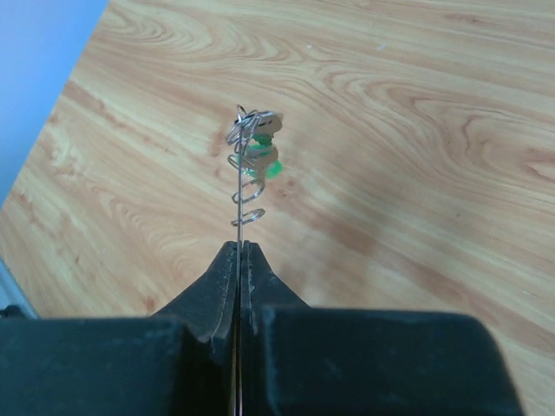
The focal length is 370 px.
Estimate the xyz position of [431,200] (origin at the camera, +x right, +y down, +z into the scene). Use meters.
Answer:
(0.102, -0.005, 0.259)

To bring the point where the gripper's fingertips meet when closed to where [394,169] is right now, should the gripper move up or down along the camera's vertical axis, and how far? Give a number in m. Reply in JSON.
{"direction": "up", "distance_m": 0.045}

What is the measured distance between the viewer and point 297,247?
29.3cm

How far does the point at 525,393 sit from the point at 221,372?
229mm

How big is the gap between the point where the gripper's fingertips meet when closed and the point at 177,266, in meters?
0.210

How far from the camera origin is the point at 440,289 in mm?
244

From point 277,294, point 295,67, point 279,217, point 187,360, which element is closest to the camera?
point 187,360

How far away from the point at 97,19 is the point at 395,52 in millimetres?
477

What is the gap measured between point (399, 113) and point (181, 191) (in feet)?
0.678

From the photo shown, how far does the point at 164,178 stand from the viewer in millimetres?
376

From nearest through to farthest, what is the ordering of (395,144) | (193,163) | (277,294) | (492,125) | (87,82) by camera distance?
(277,294)
(492,125)
(395,144)
(193,163)
(87,82)

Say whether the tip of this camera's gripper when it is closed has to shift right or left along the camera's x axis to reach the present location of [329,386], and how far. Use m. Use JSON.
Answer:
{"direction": "right", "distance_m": 0.025}

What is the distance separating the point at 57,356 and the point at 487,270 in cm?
25.2

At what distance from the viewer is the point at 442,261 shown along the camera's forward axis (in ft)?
0.812

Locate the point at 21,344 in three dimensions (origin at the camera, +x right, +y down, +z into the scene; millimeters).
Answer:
(-23, 12, 31)

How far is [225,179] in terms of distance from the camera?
340 mm

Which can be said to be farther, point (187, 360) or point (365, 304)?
point (365, 304)

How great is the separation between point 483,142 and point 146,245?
0.298 m

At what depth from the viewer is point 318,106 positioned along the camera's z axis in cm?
31.4

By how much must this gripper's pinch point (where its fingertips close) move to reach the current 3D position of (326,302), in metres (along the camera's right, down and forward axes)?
(0.055, 0.051, 0.125)

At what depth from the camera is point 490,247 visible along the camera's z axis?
238 mm

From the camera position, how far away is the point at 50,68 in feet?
1.735

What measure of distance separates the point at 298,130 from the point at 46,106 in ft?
1.487

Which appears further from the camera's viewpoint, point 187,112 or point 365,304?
point 187,112

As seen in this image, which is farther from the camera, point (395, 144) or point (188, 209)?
point (188, 209)

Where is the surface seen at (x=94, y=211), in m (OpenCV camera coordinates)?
(-0.213, 0.005, 0.414)

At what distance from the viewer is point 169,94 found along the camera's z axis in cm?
40.3
